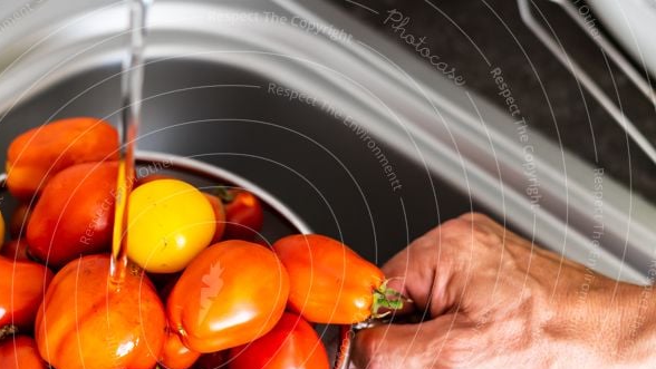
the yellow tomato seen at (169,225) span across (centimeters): 4.4
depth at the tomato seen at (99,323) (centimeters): 58.7
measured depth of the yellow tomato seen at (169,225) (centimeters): 61.6
